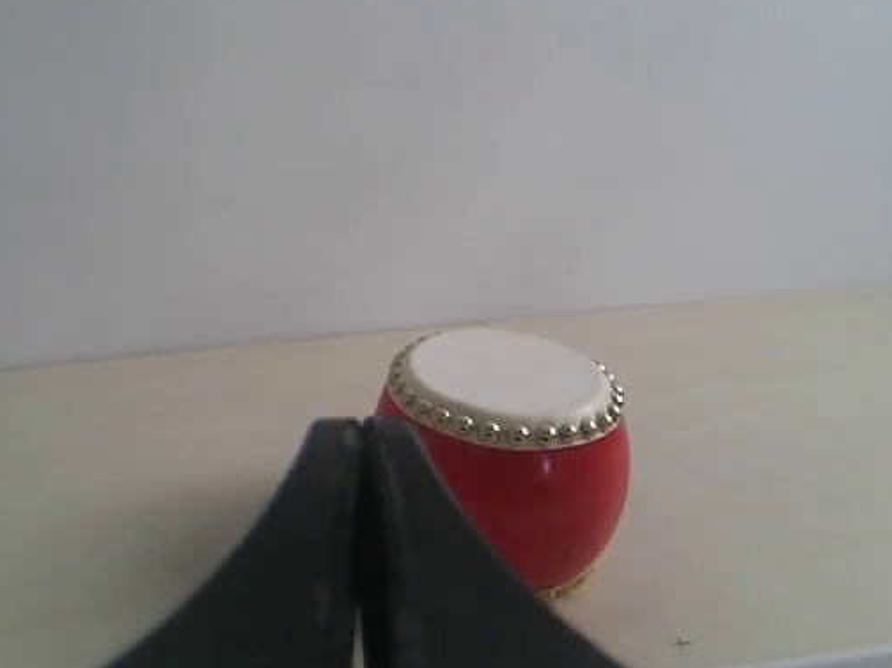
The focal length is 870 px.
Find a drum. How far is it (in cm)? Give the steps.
Position in the image: (518, 420)
Edges: (442, 333), (613, 530)
Apparent size = √((613 - 442)² + (530 - 333)²) = 261 px
Physical size ≈ 13.5 cm
Distance from the camera = focal length · physical size / apparent size = 870 · 13.5 / 261 = 45.0 cm
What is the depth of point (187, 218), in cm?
68.0
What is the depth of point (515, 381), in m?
0.449
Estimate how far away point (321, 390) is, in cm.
66.1
